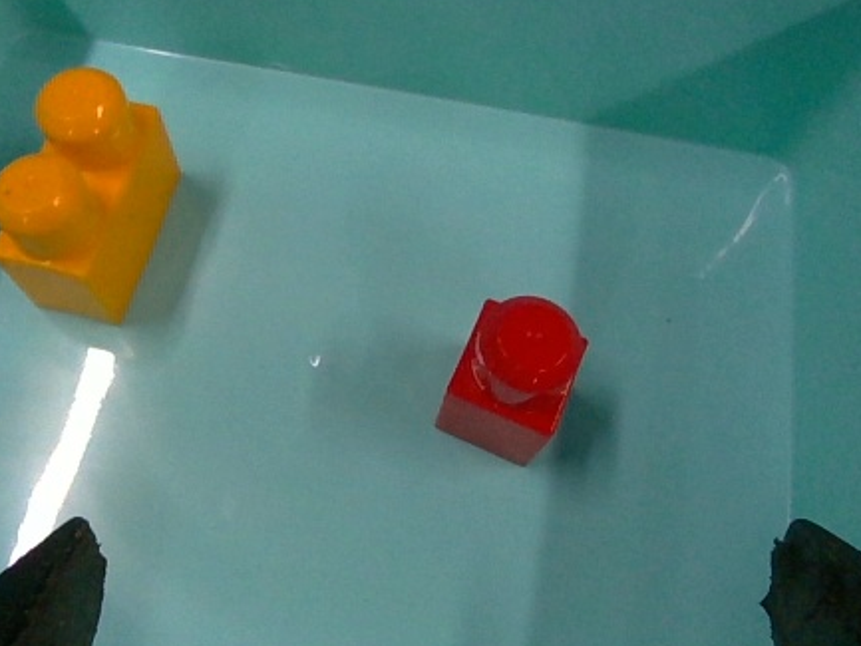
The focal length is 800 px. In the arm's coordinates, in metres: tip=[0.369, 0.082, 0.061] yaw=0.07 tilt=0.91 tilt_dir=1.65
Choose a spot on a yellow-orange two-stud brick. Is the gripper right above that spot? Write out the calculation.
Yellow-orange two-stud brick: pixel (84, 215)
Spot straight below the gripper: (396, 602)
Offset right in the image ≈ -0.086 m
Offset up in the image ≈ 0.096 m
Image right, in the arm's axes = (cos(yaw), sin(yaw)) = (cos(0.07), sin(0.07)) = (0.998, 0.070)
Image up, in the arm's axes = (-sin(yaw), cos(yaw)) = (-0.070, 0.998)
Move = offset right * image right + offset up * image up = -0.086 * (0.998, 0.070) + 0.096 * (-0.070, 0.998) = (-0.093, 0.090) m
Target = tip + move = (0.369, 0.082) + (-0.093, 0.090) = (0.276, 0.172) m
Length of the move = sqrt((-0.093)^2 + 0.090^2) = 0.129 m
Lined up (within 0.02 m)? 0.129 >= 0.02, so no
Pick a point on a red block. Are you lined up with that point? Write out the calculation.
Red block: pixel (510, 376)
Spot straight below the gripper: (396, 602)
Offset right in the image ≈ 0.027 m
Offset up in the image ≈ 0.049 m
Image right, in the arm's axes = (cos(yaw), sin(yaw)) = (cos(0.07), sin(0.07)) = (0.998, 0.070)
Image up, in the arm's axes = (-sin(yaw), cos(yaw)) = (-0.070, 0.998)
Move = offset right * image right + offset up * image up = 0.027 * (0.998, 0.070) + 0.049 * (-0.070, 0.998) = (0.024, 0.051) m
Target = tip + move = (0.369, 0.082) + (0.024, 0.051) = (0.393, 0.133) m
Length of the move = sqrt(0.024^2 + 0.051^2) = 0.056 m
Lined up (within 0.02 m)? 0.056 >= 0.02, so no
